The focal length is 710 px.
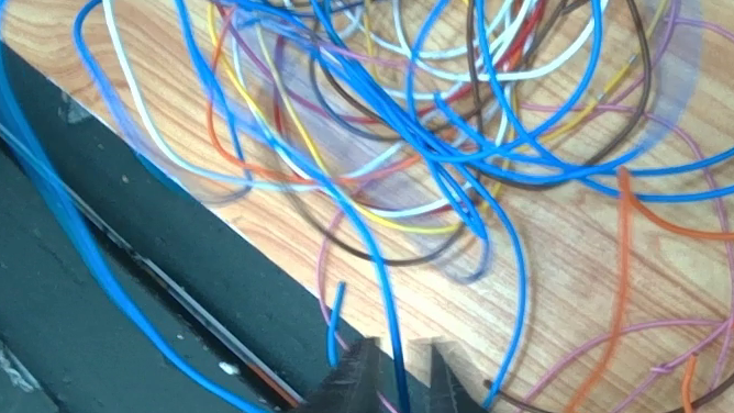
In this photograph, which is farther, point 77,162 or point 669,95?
point 77,162

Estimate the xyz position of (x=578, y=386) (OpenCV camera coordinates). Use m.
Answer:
(0.060, 0.051, 0.196)

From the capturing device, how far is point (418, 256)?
8.88 inches

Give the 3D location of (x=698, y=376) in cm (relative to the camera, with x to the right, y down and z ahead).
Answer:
(8.9, 4.5, 18.2)

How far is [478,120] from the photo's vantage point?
0.731 ft

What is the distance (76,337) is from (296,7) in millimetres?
156

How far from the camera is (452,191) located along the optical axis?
0.730ft

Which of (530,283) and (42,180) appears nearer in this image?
(530,283)

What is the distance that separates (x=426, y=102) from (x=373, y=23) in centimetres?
3.4

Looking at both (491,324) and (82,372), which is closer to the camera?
(491,324)

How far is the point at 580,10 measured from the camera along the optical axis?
215 millimetres

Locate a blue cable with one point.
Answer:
[525,279]

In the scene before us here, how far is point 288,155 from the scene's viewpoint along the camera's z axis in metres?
0.253

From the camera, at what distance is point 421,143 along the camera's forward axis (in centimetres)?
22.5

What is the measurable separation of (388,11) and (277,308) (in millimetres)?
109

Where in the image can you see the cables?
[451, 81]

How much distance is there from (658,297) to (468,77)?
0.293 ft

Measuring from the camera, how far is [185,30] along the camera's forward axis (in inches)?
11.31

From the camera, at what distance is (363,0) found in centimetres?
24.5
